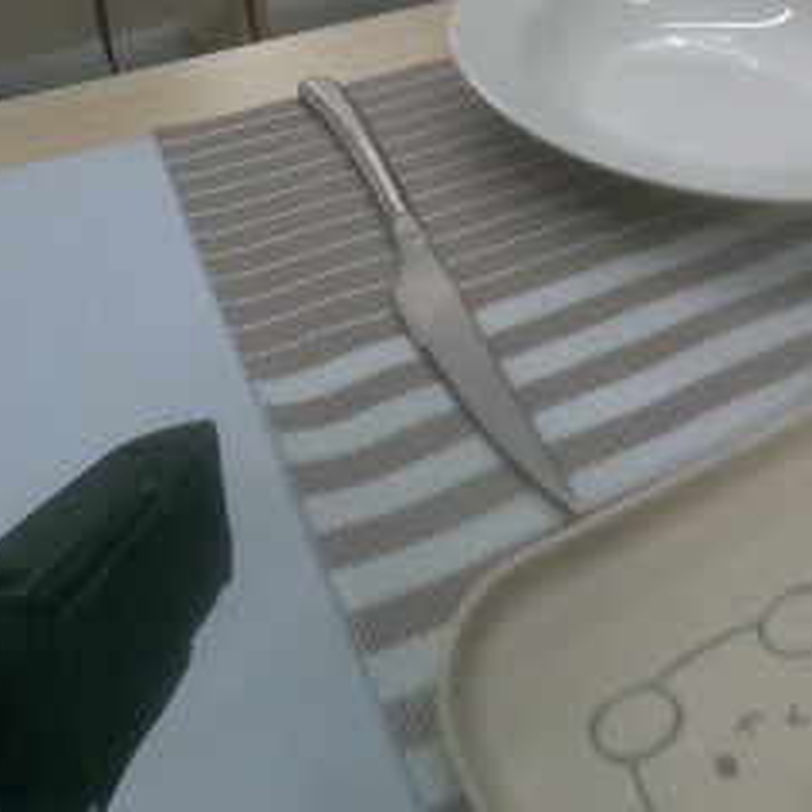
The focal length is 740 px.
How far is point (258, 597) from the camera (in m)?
0.176
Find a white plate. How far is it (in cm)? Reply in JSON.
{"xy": [735, 86], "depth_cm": 30.8}
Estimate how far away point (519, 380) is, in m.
0.217
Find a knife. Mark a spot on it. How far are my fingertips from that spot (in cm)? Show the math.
Where the fingertips would meet: pixel (536, 455), depth ≈ 11.4 cm
Knife: pixel (441, 306), depth ≈ 23.1 cm
Ahead = object depth − fingertip depth = 23.1 − 11.4 = 11.7 cm
Right of the fingertips ≈ -2.0 cm
Down from the fingertips ≈ -3.9 cm
Total distance = √(ahead² + right² + down²) = √(11.7² + (-2.0)² + (-3.9)²) = 12.5 cm
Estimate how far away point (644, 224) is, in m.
0.260
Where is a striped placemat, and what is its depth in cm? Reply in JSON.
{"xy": [705, 340], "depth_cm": 22.6}
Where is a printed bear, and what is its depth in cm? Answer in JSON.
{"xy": [756, 712], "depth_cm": 15.9}
